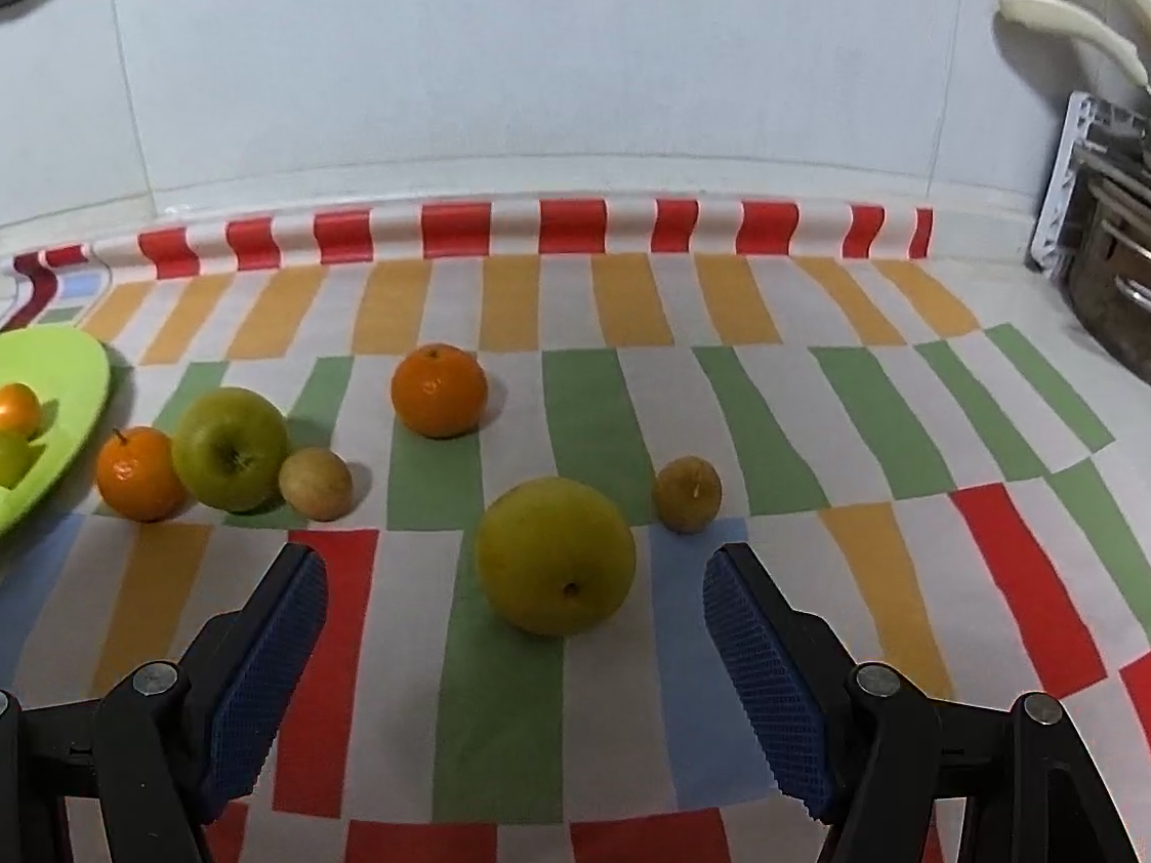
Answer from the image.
d(the plate at (58, 364), the large yellow-green round fruit at (555, 549)) (mm): 316
farther object (the plate at (58, 364) | the striped cloth at (481, 813)): plate
the large yellow-green round fruit at (555, 549) width across (mm): 46
closest between the large yellow-green round fruit at (555, 549) and the green apple-like fruit at (230, 443): large yellow-green round fruit
